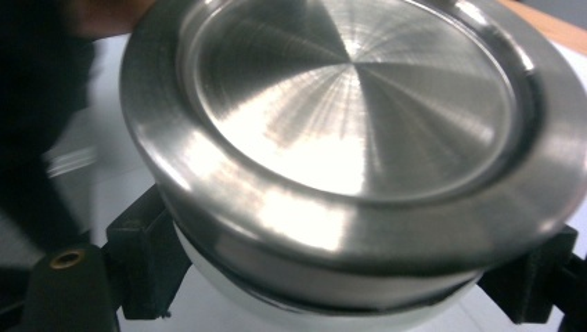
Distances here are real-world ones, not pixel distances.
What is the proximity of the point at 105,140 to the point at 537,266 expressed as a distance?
31.8 cm

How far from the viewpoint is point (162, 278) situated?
0.07 meters

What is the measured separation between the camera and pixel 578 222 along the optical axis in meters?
0.21

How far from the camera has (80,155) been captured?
0.27 meters

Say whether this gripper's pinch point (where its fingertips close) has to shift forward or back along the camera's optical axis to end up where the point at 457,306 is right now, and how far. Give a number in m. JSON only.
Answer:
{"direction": "forward", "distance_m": 0.062}

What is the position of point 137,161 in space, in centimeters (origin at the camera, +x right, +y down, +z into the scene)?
(-13.5, -0.4, 26.2)

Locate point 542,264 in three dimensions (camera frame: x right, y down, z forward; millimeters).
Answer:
(52, 21, 63)

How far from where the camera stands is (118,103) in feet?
1.02

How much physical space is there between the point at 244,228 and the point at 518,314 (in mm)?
73

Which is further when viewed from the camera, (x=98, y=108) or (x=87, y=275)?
(x=98, y=108)

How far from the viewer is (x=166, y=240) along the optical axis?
71mm

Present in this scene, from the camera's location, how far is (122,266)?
65 millimetres

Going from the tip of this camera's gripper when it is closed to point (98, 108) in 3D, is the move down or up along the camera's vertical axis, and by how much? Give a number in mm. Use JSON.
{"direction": "up", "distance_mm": 66}

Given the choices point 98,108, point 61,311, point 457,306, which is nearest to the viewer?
point 61,311

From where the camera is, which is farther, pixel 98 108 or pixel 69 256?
pixel 98 108

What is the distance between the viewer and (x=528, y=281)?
6.6 centimetres

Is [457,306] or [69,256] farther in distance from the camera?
[457,306]

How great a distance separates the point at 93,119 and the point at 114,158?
67mm

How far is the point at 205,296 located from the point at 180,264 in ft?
0.40

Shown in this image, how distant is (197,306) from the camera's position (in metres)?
0.18

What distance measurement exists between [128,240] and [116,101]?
30.4cm

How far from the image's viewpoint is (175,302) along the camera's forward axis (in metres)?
0.18

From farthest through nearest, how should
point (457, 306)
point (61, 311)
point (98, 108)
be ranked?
point (98, 108) > point (457, 306) > point (61, 311)

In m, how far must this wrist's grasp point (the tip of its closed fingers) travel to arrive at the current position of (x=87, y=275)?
0.07

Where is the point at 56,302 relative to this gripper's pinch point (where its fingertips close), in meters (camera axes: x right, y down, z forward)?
(-0.048, 0.016, -0.063)

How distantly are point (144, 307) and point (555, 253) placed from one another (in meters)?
0.09

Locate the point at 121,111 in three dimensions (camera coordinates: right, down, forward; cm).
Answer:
(-17.5, -5.5, 30.4)
